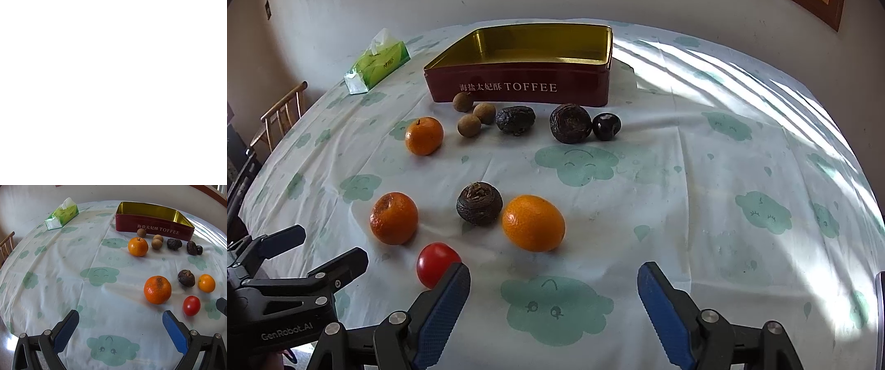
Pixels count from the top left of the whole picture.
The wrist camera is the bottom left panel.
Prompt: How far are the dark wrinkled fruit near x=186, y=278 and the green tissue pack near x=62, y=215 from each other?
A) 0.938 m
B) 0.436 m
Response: B

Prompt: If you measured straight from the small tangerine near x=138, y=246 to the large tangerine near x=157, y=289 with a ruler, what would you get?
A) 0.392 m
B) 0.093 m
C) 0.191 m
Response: B

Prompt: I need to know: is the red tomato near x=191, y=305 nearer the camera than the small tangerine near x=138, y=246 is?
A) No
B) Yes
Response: B

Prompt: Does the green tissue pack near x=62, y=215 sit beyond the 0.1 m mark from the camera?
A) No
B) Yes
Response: B

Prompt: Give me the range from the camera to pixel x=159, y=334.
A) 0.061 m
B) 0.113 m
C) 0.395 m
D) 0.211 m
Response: B

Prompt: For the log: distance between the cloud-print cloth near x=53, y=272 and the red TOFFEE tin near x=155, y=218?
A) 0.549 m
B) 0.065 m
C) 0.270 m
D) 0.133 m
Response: C

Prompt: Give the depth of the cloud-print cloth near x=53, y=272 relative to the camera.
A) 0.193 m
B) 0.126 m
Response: A

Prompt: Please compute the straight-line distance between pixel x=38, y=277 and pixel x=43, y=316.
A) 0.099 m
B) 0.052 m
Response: A

